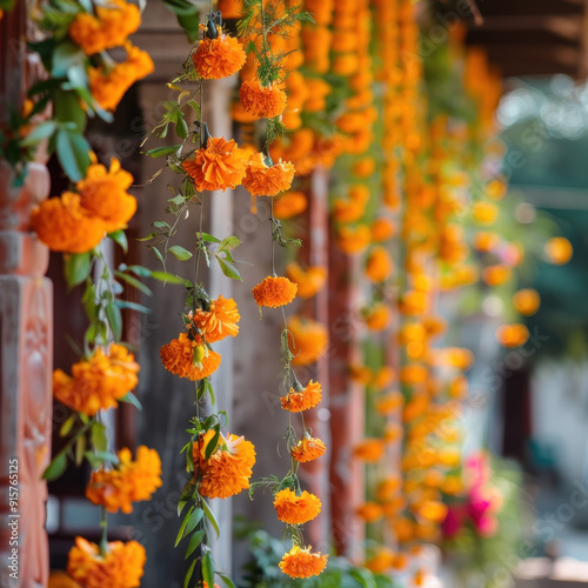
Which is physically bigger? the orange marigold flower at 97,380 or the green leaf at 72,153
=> The orange marigold flower.
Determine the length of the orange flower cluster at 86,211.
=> 0.11 m.
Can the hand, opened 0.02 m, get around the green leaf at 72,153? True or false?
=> False.
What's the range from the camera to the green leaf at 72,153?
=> 1.20 m.
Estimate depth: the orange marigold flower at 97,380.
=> 1.25 m.
